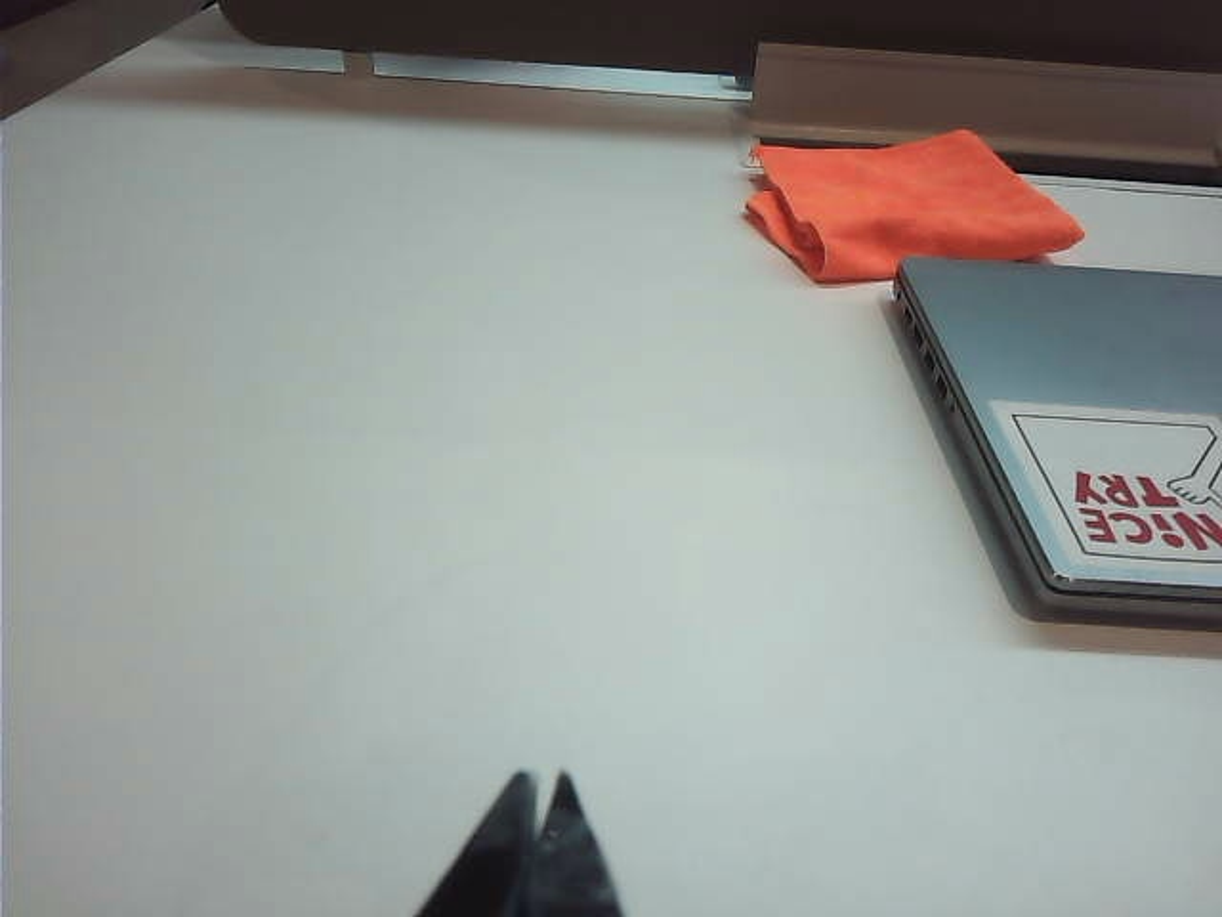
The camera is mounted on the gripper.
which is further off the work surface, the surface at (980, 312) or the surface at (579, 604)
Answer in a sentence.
The one that's higher is the surface at (980, 312).
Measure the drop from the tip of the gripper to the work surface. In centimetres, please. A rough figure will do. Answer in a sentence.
To bring its tips level with the work surface, the hand must descend 12 cm.
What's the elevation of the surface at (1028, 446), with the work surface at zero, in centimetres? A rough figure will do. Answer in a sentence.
Relative to the work surface, the height of the surface at (1028, 446) is 2 cm.
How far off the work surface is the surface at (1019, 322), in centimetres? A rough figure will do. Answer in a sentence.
Measured up from the work surface, the surface at (1019, 322) is at 2 cm.
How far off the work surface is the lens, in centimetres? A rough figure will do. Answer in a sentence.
The camera is 21 cm above the work surface.
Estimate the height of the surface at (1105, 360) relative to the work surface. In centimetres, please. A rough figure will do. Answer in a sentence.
Relative to the work surface, the height of the surface at (1105, 360) is 2 cm.
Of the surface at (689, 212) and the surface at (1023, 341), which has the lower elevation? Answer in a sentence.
Of the surface at (689, 212) and the surface at (1023, 341), the surface at (689, 212) is lower.
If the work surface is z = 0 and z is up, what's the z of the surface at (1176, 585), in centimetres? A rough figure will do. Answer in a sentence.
Relative to the work surface, the height of the surface at (1176, 585) is 2 cm.
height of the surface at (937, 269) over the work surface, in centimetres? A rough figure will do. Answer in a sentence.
Relative to the work surface, the height of the surface at (937, 269) is 2 cm.
